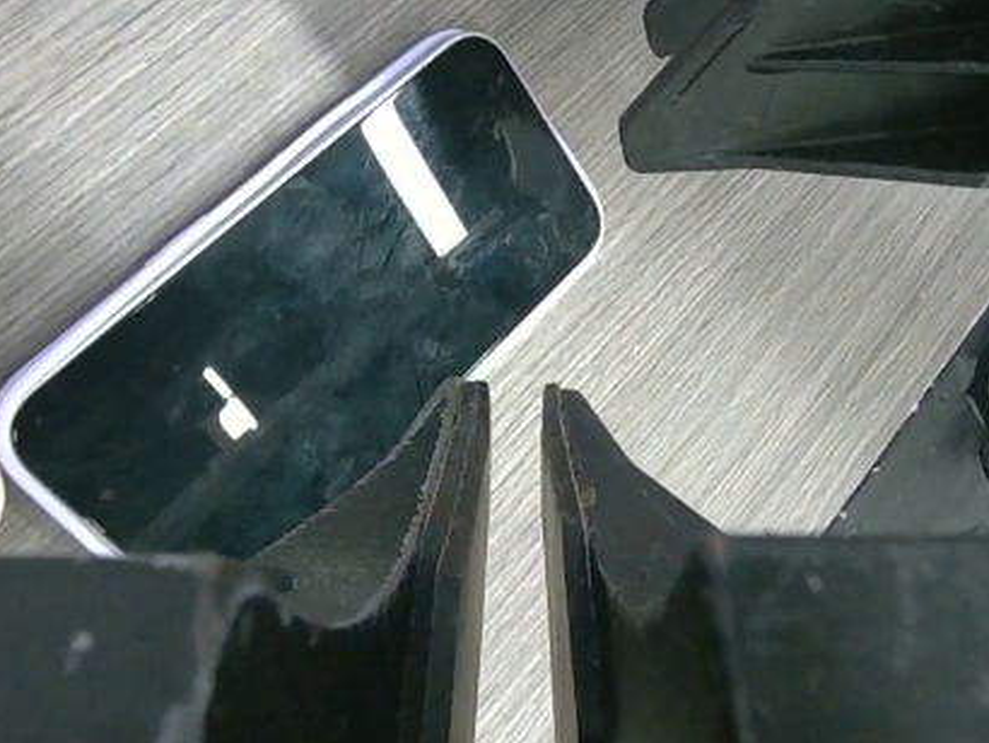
the phone at pixel (218, 404) left or right of hand: Left
jaw tips to the phone at pixel (218, 404) forward along the approach axis: 35 mm
